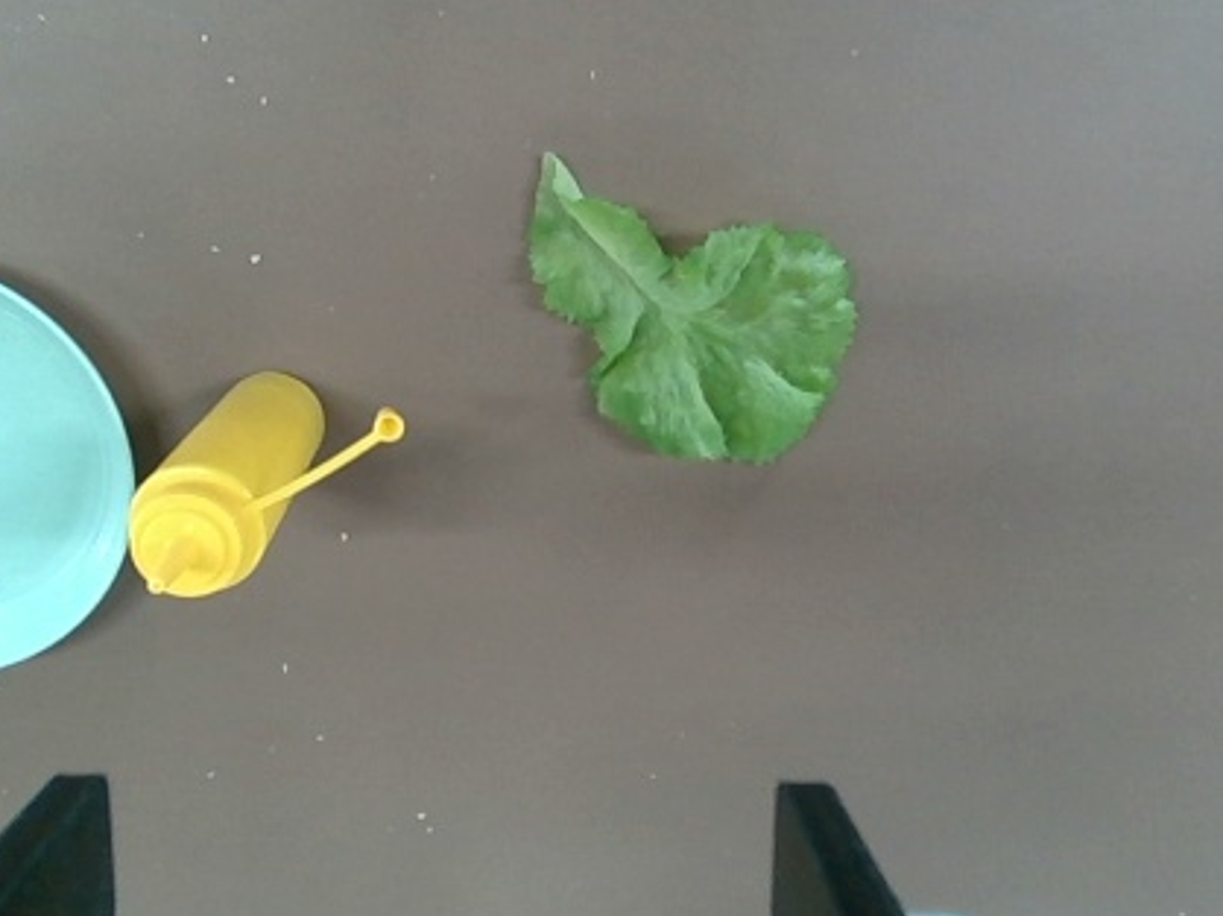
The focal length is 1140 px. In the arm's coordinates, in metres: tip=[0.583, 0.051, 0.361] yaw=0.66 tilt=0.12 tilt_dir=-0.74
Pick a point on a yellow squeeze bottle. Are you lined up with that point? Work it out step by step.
Yellow squeeze bottle: pixel (212, 507)
Spot straight below the gripper: (479, 342)
Gap right in the picture ≈ -0.088 m
Gap up in the picture ≈ -0.027 m
Picture right, in the arm's axes = (cos(yaw), sin(yaw)) = (cos(0.66), sin(0.66)) = (0.790, 0.613)
Picture up, in the arm's axes = (-sin(yaw), cos(yaw)) = (-0.613, 0.790)
Move = gap right × picture right + gap up × picture up = -0.088 × (0.790, 0.613) + (-0.027) × (-0.613, 0.790) = (-0.053, -0.075) m
Goal = tip + move = (0.583, 0.051) + (-0.053, -0.075) = (0.530, -0.024) m
Length of the move = √((-0.053)² + (-0.075)²) = 0.092 m
Lined up (within 0.02 m)? 0.092 ≥ 0.02, so no
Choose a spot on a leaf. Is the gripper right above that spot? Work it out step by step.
Leaf: pixel (727, 335)
Spot straight below the gripper: (479, 342)
Gap right in the picture ≈ 0.111 m
Gap up in the picture ≈ 0.003 m
Picture right, in the arm's axes = (cos(yaw), sin(yaw)) = (cos(0.66), sin(0.66)) = (0.790, 0.613)
Picture up, in the arm's axes = (-sin(yaw), cos(yaw)) = (-0.613, 0.790)
Move = gap right × picture right + gap up × picture up = 0.111 × (0.790, 0.613) + 0.003 × (-0.613, 0.790) = (0.086, 0.070) m
Goal = tip + move = (0.583, 0.051) + (0.086, 0.070) = (0.669, 0.121) m
Length of the move = √(0.086² + 0.070²) = 0.111 m
Lined up (within 0.02 m)? 0.111 ≥ 0.02, so no
